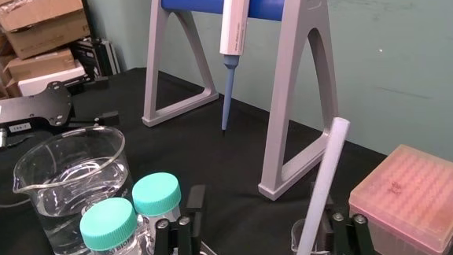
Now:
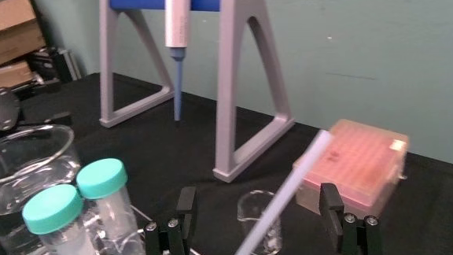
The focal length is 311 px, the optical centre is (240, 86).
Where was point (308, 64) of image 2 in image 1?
[355, 76]
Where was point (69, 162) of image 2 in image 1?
[118, 165]
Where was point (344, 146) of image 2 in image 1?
[405, 177]
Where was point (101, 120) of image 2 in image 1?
[143, 118]
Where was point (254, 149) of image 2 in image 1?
[301, 166]
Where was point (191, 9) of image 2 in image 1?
[248, 15]
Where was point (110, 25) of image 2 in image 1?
[160, 24]
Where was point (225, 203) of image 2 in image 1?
[270, 223]
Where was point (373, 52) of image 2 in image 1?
[430, 69]
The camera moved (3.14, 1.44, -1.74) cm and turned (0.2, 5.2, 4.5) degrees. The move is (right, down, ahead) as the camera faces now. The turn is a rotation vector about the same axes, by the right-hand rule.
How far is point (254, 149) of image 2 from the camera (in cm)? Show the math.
In image 1: (301, 166)
Lens distortion: small
Without the rotation = (301, 166) rotated by (-0.2, -5.2, -4.5) degrees = (278, 162)
Parallax in x = 278 − 254 = 24 px
Pixels from centre = 278 − 240 = 38 px
Depth = (focal length × move right − pixels from centre × move ahead) ÷ parallax = (311 × 3.14 − 38 × (-1.74)) ÷ 24 = (976.54 − (-66.12)) ÷ 24 = 1042.66 ÷ 24 = 43.4 cm
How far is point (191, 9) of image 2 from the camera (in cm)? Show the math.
In image 1: (248, 15)
Lens distortion: small
Without the rotation = (248, 15) rotated by (-0.2, -5.2, -4.5) degrees = (214, 17)
Parallax in x = 214 − 191 = 23 px
Pixels from centre = 214 − 240 = -26 px
Depth = (focal length × move right − pixels from centre × move ahead) ÷ parallax = (311 × 3.14 − (-26) × (-1.74)) ÷ 23 = (976.54 − 45.24) ÷ 23 = 931.3 ÷ 23 = 40.5 cm
